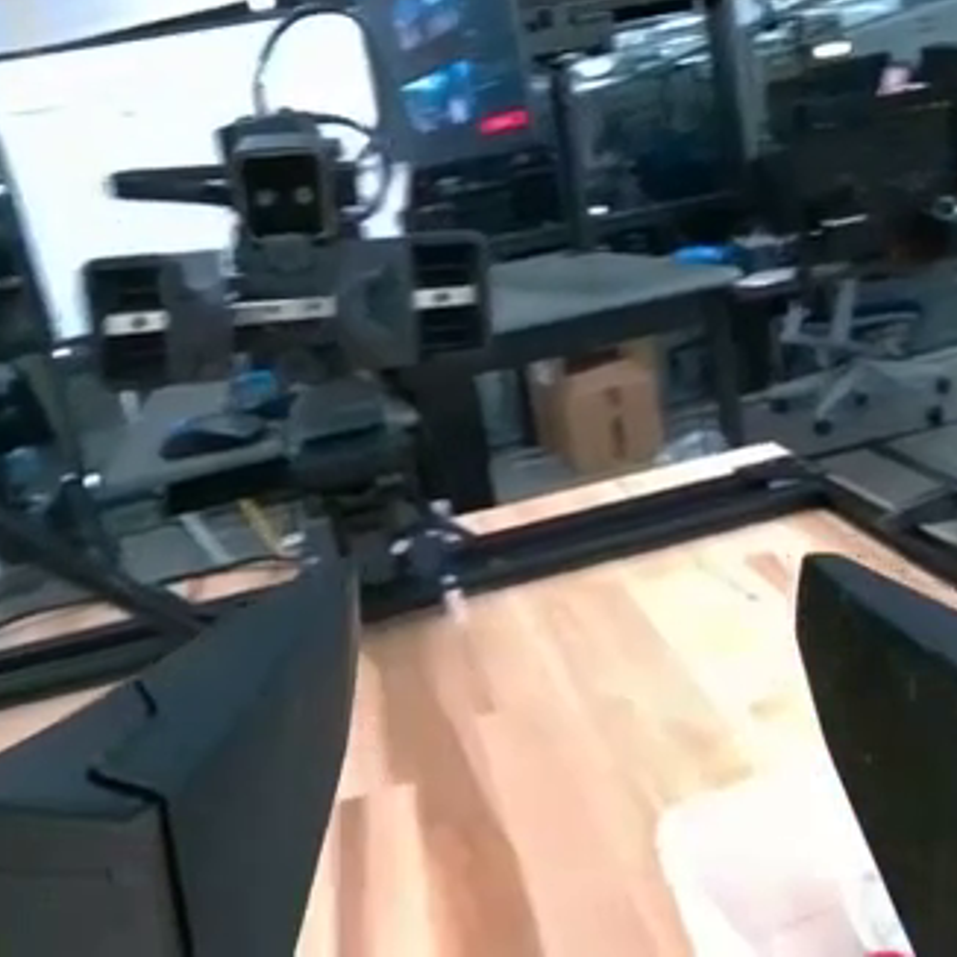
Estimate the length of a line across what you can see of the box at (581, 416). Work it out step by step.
Real span ≈ 45.0 cm
Edge pixels: (536, 421), (658, 408)
Apparent span = √((658 − 536)² + (421 − 408)²) = 123 px
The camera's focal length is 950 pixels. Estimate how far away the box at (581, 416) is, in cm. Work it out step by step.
Distance from the camera = focal length × real span ÷ apparent span = 950 × 45.0 ÷ 123 = 347.6 cm
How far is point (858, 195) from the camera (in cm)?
235.4
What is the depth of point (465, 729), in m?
0.559
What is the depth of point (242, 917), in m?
0.070
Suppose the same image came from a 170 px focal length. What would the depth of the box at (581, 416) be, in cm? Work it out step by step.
Distance from the camera = focal length × real span ÷ apparent span = 170 × 45.0 ÷ 123 = 62.2 cm
